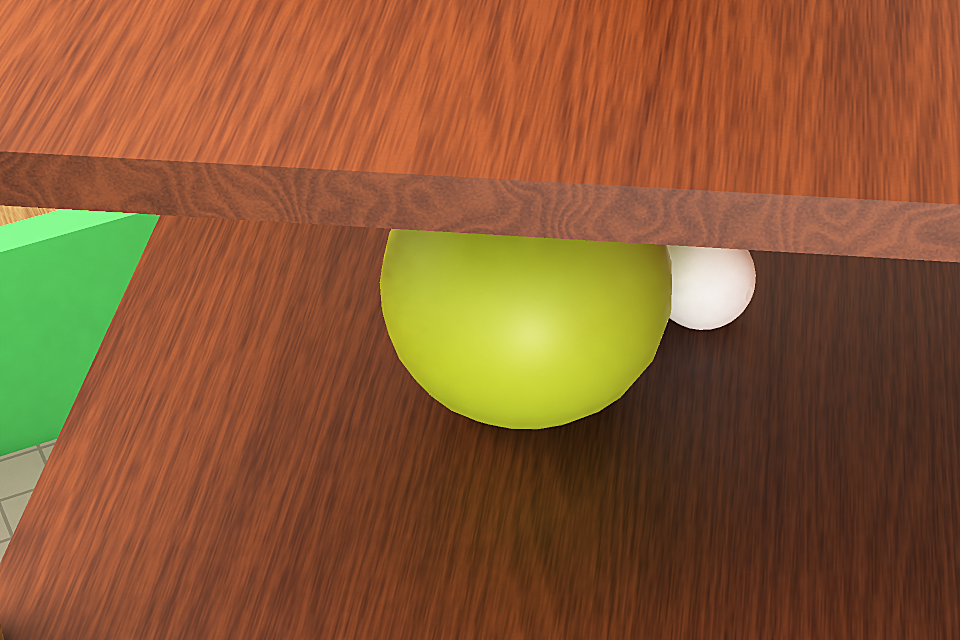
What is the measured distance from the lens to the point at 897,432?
529mm

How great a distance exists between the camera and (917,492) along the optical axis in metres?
0.511

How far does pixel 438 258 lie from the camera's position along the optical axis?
19.57 inches

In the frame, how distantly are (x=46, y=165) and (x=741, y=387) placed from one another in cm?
22.6

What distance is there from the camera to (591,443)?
0.530 m

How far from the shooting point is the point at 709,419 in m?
0.536

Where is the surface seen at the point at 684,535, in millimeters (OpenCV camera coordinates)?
(51, 54, 502)

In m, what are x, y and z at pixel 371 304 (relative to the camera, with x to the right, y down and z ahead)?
(-0.031, -0.004, 0.579)

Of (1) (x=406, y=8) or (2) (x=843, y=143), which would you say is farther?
(1) (x=406, y=8)

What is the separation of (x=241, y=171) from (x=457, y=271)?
120mm

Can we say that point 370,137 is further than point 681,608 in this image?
No

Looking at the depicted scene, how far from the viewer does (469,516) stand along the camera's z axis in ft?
1.673

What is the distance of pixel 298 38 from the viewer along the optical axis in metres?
0.415

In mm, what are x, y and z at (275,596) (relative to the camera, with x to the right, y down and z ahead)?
(-50, 67, 491)

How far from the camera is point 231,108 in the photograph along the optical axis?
0.395 metres

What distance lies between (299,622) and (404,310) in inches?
3.21

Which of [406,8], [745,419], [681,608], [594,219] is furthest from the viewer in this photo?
[745,419]

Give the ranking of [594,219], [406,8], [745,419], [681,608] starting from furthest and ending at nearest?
[745,419] > [681,608] > [406,8] > [594,219]

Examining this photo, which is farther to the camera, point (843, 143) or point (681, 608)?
point (681, 608)

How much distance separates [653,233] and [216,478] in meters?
0.188

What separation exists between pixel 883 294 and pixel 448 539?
155mm

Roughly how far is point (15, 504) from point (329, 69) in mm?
600

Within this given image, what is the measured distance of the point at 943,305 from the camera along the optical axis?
570 millimetres
